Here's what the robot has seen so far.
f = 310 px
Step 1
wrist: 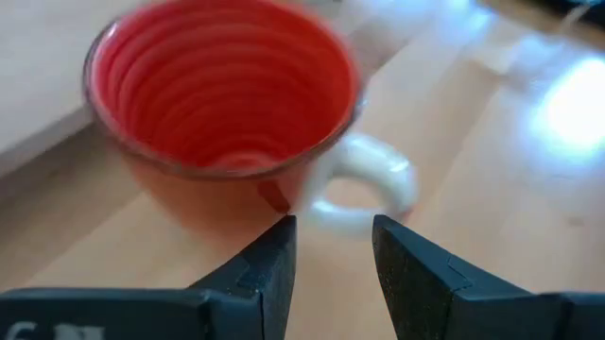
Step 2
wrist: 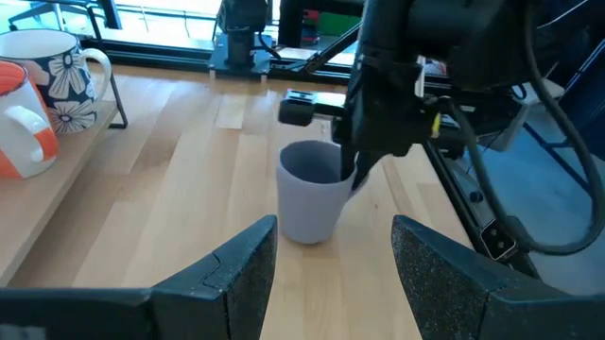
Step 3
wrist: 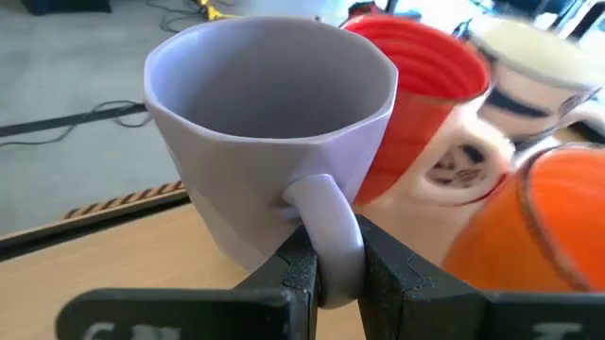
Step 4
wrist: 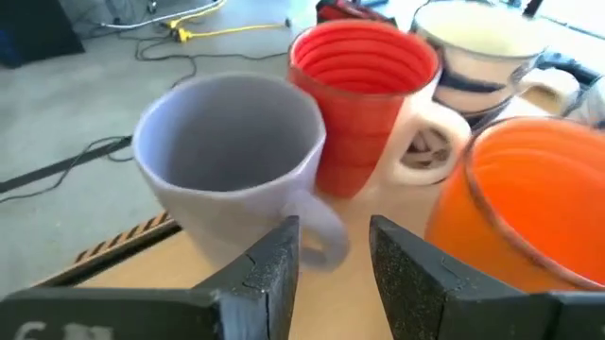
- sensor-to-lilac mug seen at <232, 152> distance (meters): 0.180
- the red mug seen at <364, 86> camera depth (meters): 0.200
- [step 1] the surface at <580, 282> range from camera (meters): 0.187
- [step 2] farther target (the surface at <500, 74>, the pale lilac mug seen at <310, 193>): pale lilac mug seen at <310, 193>
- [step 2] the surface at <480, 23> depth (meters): 0.191
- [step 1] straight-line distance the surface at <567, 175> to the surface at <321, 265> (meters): 0.209
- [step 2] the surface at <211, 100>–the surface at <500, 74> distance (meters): 0.486
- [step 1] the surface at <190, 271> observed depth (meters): 0.159
